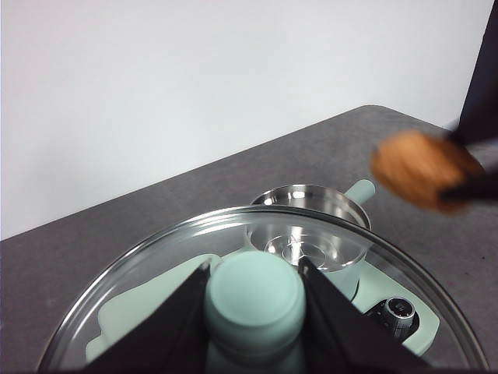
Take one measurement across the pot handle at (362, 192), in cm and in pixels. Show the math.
Physical span ≈ 2.9 cm
Opposite edges: (354, 184), (368, 198)
Span in the image = √((368 - 354)² + (198 - 184)²) = 20 px
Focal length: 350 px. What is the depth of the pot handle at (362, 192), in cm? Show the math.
Distance from the camera = focal length · physical span / span in the image = 350 · 2.9 / 20 = 50.8 cm
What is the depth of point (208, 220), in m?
0.184
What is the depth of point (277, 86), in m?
0.842
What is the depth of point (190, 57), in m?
0.684
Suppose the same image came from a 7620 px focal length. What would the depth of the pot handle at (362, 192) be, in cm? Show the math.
Distance from the camera = focal length · physical span / span in the image = 7620 · 2.9 / 20 = 1104.9 cm
